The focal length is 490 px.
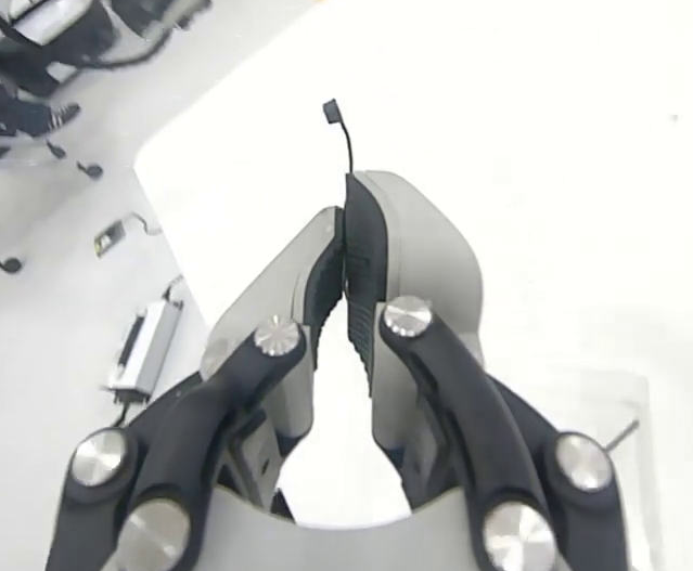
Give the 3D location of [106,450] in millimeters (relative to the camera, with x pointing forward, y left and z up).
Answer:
(76, 35, -23)

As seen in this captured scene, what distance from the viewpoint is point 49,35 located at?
89.92 inches

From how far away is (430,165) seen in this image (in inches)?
17.69

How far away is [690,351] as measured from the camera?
0.304 meters

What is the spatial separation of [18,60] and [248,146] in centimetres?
254.9

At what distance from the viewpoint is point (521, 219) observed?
387 millimetres

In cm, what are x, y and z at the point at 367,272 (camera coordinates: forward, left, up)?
(11.0, -0.5, 0.4)

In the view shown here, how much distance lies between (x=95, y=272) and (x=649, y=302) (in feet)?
5.663

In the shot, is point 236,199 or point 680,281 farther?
point 236,199

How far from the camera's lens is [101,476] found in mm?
73

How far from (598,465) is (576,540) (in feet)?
0.036

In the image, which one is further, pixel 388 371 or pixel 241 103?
pixel 241 103

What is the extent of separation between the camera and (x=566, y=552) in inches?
2.68

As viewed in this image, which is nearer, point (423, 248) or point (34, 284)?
point (423, 248)

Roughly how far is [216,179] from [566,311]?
41.1 cm

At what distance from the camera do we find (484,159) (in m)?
0.426

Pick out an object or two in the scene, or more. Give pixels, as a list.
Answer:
- thin black zip tie [347,145]

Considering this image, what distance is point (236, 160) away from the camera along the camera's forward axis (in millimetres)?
569
